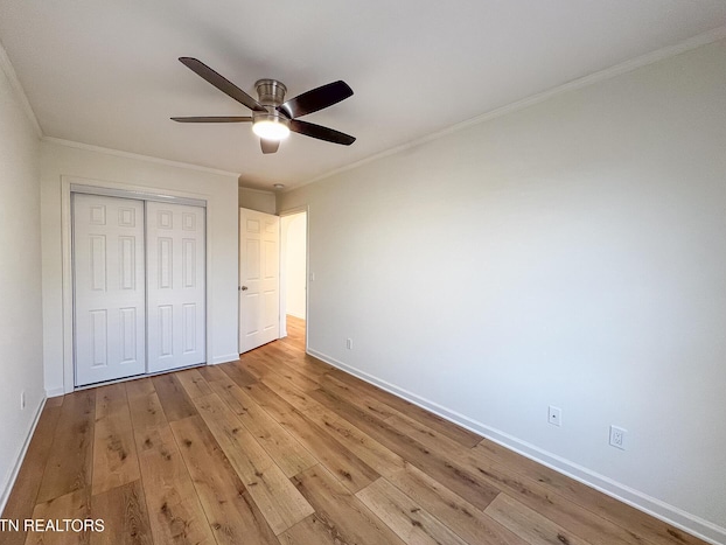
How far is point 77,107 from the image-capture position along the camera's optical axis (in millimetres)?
2118

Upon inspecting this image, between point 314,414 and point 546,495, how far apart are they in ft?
5.46

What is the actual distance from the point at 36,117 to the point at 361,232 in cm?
278

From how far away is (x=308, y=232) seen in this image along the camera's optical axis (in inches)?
158

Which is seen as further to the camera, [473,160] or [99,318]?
[99,318]

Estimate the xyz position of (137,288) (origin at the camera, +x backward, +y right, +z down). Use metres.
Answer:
(-3.19, -2.41, 0.17)

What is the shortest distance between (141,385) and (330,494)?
8.14 feet

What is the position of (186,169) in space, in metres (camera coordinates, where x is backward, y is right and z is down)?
(-3.38, -2.00, -1.17)

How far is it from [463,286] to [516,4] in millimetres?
1683

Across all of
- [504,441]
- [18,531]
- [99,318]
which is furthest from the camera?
[99,318]

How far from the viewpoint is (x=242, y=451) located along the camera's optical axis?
2048mm

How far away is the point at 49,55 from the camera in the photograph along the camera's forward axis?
157 cm

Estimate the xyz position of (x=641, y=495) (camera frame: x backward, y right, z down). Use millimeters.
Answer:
(-1645, 1497, 1197)

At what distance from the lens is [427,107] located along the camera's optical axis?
2.13 metres

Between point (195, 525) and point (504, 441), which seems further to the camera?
point (504, 441)

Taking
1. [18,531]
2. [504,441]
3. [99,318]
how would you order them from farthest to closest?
[99,318], [504,441], [18,531]

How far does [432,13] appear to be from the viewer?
1.32 m

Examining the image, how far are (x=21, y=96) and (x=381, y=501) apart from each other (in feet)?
11.0

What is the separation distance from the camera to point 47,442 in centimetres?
208

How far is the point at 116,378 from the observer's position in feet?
10.2

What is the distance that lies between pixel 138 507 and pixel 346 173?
3183 mm

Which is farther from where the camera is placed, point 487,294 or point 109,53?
point 487,294

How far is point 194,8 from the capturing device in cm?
129
